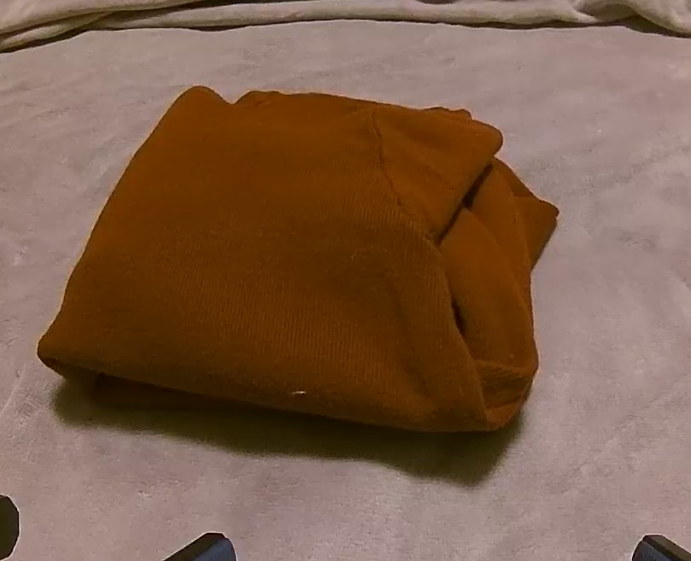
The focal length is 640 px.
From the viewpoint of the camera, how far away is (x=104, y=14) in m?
0.651

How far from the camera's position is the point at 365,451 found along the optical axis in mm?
281

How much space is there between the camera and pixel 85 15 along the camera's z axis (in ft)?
2.144

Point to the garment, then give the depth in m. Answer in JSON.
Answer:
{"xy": [286, 266], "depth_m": 0.295}

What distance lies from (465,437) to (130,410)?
6.66 inches

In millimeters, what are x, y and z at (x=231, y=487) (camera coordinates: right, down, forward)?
(-53, 92, 276)

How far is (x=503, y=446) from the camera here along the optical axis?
0.914ft

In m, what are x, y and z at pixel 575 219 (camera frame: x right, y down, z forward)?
(0.143, -0.041, 0.386)

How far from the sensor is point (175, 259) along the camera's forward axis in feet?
0.984

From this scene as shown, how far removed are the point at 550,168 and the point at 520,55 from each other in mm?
171

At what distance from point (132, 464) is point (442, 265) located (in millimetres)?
174

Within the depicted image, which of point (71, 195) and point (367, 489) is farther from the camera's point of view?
point (71, 195)

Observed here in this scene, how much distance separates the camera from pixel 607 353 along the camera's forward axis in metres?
0.312

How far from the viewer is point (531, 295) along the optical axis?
0.325 meters

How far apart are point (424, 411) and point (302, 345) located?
0.193 feet

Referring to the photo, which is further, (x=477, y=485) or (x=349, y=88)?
(x=349, y=88)

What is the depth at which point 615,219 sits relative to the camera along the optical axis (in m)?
0.384

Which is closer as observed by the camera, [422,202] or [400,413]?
[400,413]
